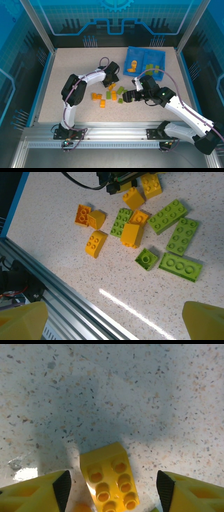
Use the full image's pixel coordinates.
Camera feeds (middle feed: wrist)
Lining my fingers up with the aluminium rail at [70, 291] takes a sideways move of 115 mm left.
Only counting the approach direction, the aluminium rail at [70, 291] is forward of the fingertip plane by 217 mm.
